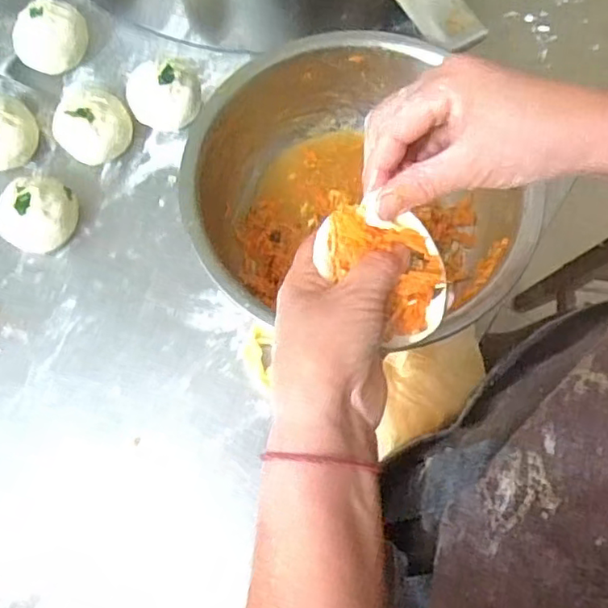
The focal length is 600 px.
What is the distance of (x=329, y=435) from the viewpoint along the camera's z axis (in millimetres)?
270

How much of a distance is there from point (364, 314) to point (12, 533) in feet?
1.081

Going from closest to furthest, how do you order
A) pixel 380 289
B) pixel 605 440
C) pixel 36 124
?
pixel 605 440 < pixel 380 289 < pixel 36 124

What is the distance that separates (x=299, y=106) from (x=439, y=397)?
257 millimetres

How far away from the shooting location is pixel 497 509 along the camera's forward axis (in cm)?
20.9

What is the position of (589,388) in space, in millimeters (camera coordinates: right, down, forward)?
(99, 29, 208)

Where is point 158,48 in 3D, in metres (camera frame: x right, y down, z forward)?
(-0.132, -0.231, 0.545)

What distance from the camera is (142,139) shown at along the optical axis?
1.696ft

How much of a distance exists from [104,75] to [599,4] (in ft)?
1.548

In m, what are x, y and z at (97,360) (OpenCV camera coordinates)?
(-0.163, 0.045, 0.475)

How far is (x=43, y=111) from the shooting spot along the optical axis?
1.707ft

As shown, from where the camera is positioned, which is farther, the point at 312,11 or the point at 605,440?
the point at 312,11

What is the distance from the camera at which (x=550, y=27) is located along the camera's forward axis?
0.568 metres

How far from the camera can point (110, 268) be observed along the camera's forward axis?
491 mm

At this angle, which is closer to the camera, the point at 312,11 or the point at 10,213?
the point at 10,213

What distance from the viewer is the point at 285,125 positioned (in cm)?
50.0

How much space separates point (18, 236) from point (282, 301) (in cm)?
26.1

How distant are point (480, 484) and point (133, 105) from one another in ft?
1.397

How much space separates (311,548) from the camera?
25.2 centimetres

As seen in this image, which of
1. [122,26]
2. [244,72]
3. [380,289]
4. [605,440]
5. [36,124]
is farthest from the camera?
[122,26]

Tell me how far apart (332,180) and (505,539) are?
0.363 meters

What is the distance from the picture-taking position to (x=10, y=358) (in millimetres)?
472

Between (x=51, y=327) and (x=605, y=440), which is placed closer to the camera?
(x=605, y=440)
